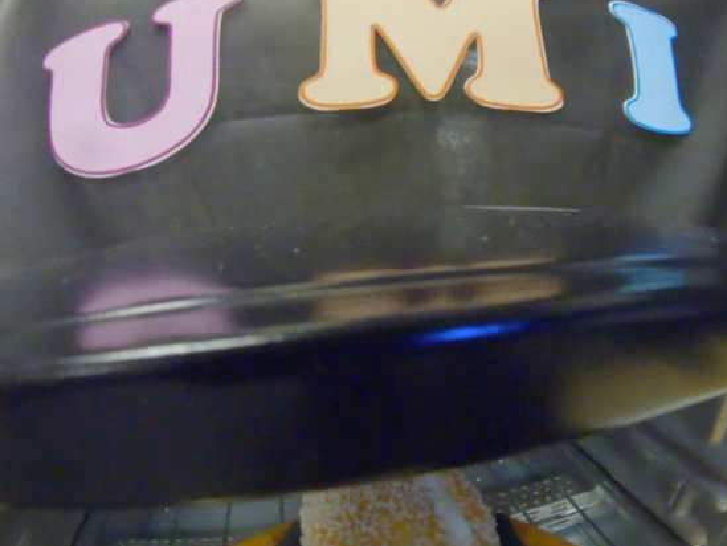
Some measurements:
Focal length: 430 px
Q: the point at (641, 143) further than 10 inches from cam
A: yes
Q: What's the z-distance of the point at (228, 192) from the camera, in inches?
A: around 19.9 inches
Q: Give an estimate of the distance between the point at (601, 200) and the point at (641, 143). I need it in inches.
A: around 5.6 inches
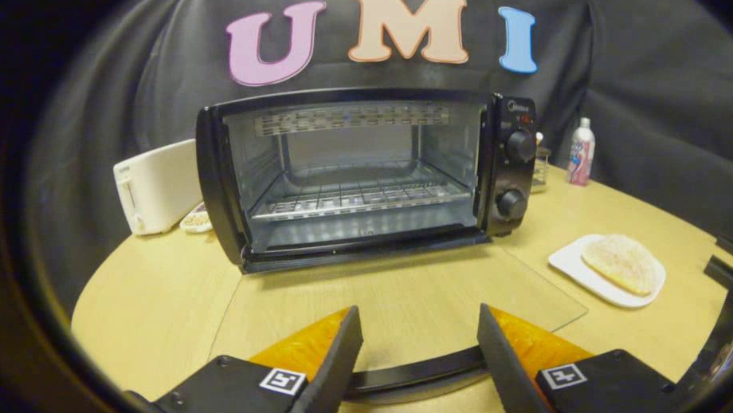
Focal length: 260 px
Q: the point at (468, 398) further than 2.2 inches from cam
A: yes
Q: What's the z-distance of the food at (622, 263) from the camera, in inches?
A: around 7.0 inches
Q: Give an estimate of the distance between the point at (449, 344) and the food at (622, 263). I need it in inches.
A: around 8.9 inches
